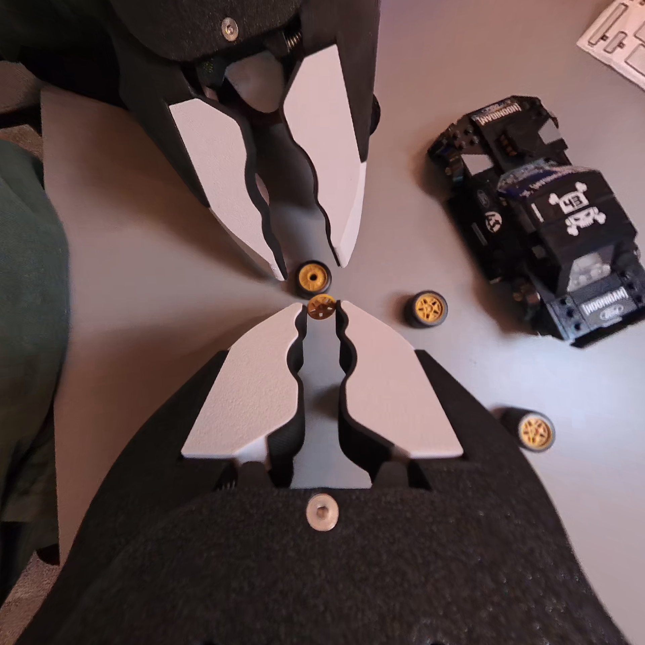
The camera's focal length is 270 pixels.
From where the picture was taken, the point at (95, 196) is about 194 millimetres away.
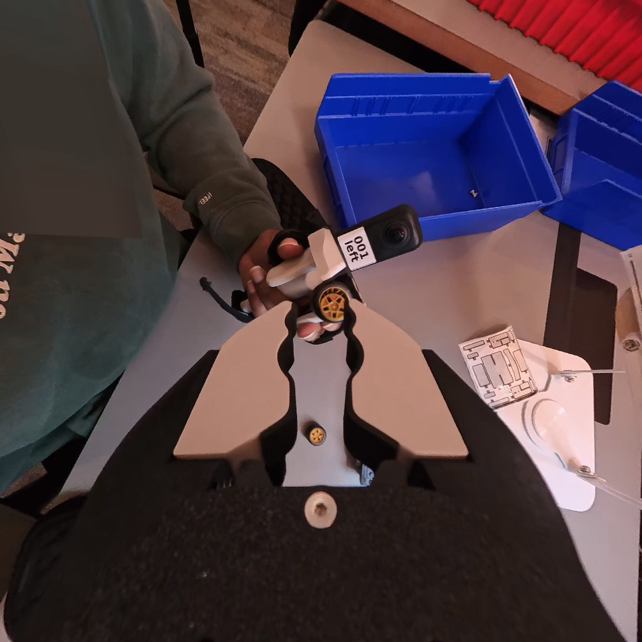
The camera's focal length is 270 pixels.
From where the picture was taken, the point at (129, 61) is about 241 millimetres away.
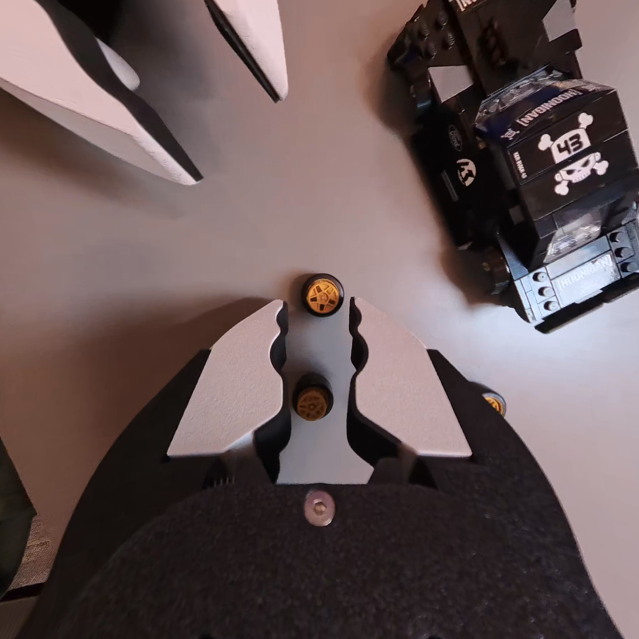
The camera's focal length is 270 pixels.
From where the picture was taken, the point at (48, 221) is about 147 millimetres away.
